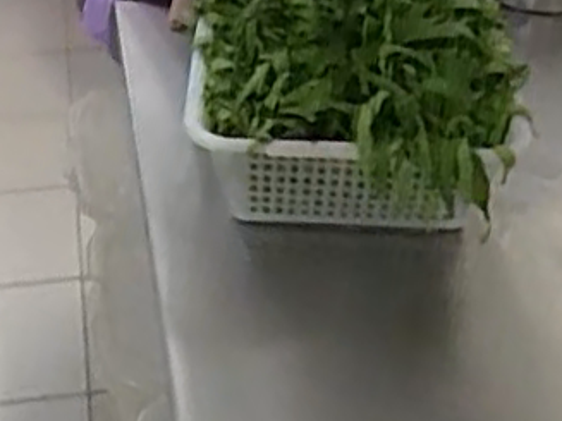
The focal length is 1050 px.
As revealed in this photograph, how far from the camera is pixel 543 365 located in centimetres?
77.8

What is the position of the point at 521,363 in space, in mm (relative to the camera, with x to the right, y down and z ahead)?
(178, 113, 787)

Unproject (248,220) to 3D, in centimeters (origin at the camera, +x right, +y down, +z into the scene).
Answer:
(-2.7, 0.8, 87.4)

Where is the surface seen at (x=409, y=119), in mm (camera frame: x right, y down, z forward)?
(94, -67, 770)

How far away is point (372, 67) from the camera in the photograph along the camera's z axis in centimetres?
80.2

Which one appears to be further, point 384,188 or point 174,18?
point 174,18

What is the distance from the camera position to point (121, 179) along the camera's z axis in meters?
1.544

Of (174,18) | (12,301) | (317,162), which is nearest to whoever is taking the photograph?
(317,162)

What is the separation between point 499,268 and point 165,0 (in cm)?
52.5

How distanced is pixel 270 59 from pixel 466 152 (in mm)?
171

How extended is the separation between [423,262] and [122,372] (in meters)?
0.572

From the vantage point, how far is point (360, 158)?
2.568 feet

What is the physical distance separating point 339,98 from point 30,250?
4.734ft

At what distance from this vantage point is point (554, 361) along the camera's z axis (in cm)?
77.6

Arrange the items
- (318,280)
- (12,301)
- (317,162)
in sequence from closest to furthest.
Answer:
(317,162)
(318,280)
(12,301)

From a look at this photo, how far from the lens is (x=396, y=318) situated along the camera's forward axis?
33.34 inches

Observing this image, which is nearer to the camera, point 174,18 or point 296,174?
point 296,174

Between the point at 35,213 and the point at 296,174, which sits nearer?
the point at 296,174

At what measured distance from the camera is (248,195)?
0.840 m

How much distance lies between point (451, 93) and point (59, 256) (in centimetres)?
143.5

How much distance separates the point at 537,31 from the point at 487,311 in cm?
49.7

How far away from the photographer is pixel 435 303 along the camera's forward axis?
33.15 inches

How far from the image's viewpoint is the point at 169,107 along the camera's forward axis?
39.08 inches
